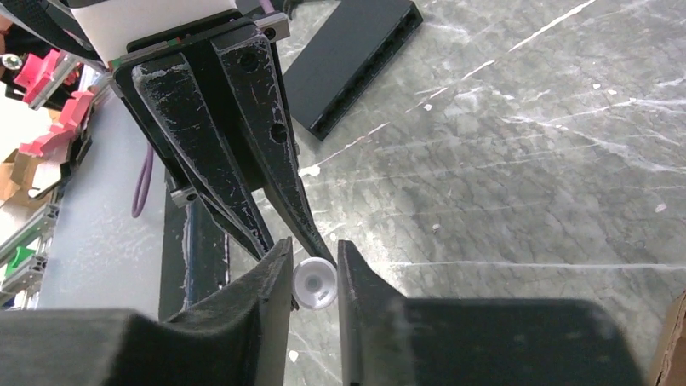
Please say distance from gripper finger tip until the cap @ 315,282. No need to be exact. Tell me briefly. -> The cap @ 315,282 sits 13 millimetres from the gripper's fingertips.
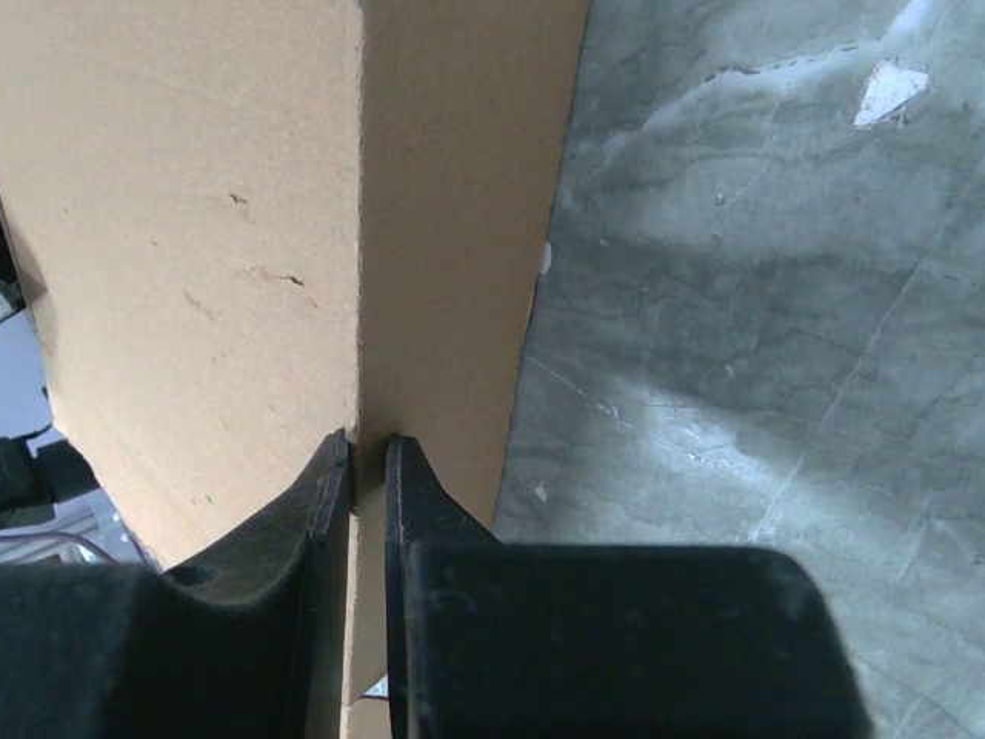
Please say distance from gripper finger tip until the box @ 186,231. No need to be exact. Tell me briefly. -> The box @ 186,231 sits 80 millimetres from the gripper's fingertips.
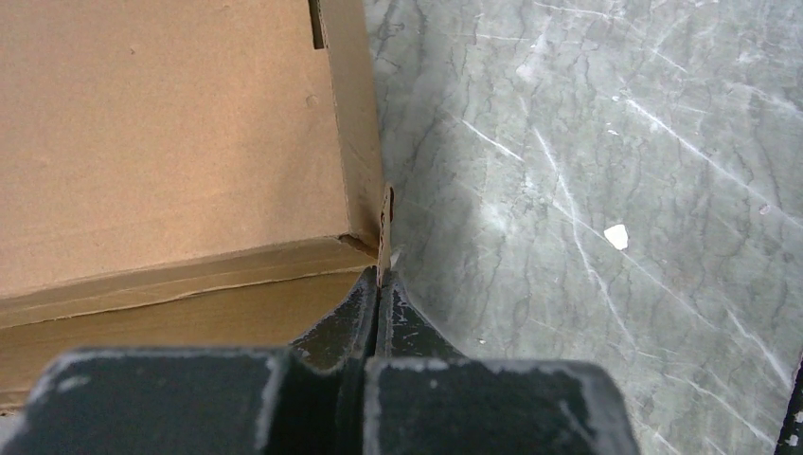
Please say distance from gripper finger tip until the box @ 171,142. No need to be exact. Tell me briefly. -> The box @ 171,142 sits 84 millimetres from the gripper's fingertips.
